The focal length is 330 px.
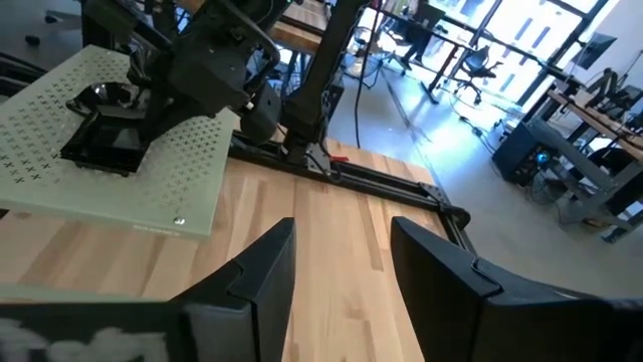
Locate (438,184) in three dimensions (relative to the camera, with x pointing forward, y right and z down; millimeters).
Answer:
(2752, 1004, 49)

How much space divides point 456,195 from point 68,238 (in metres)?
2.729

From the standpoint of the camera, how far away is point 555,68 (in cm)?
389.2

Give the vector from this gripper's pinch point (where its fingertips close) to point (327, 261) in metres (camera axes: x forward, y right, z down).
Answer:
(0.424, 0.002, 0.117)

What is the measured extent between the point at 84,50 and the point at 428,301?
57.4 cm

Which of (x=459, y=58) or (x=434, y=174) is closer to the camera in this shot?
(x=434, y=174)

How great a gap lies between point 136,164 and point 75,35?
287.8 cm

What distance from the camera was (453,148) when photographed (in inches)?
138.28

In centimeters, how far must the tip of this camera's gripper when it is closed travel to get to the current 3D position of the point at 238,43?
23.3

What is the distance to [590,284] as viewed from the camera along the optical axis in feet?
7.864

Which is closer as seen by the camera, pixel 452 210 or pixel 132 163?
pixel 132 163

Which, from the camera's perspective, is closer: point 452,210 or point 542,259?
point 452,210

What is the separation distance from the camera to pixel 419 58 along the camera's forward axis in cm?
467.1

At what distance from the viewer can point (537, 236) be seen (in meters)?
2.663

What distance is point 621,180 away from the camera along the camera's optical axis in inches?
107.37

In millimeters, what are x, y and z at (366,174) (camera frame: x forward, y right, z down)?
(750, 107, -10)

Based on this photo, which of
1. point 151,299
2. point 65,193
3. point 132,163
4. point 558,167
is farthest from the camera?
point 558,167

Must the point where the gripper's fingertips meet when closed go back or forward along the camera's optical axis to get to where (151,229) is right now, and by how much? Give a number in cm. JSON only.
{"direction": "forward", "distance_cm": 18.4}

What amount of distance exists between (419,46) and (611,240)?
3.138 m

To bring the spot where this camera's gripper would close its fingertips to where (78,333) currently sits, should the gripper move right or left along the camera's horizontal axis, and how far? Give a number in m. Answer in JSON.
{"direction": "left", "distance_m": 0.037}

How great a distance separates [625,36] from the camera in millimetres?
3370

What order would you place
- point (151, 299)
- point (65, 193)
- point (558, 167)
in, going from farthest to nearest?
point (558, 167) > point (151, 299) > point (65, 193)

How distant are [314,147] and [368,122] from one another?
8.538 ft

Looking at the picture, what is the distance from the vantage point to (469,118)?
4412 mm

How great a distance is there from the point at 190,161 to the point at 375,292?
0.345m

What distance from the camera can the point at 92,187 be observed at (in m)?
0.296

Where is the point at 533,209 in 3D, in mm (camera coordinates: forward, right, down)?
(3055, 2025, 292)
